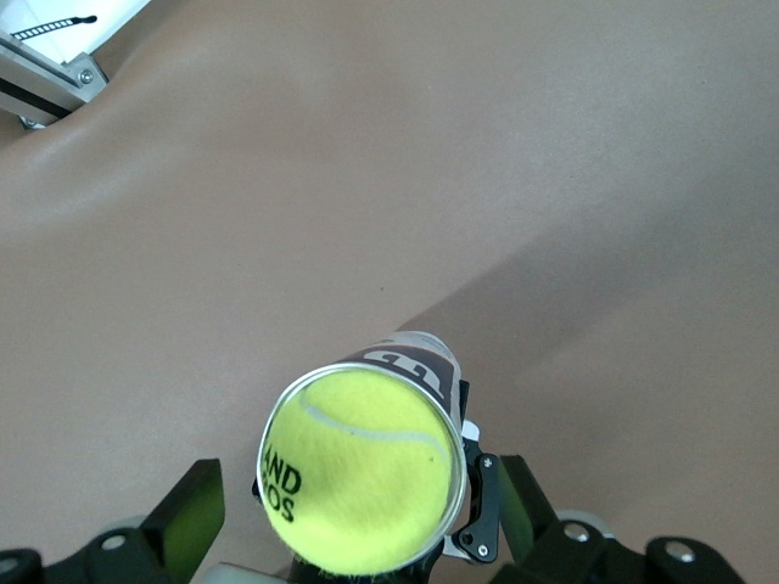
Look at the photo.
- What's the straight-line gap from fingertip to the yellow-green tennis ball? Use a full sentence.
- The distance separating the yellow-green tennis ball from the fingertips is 1.1 centimeters.
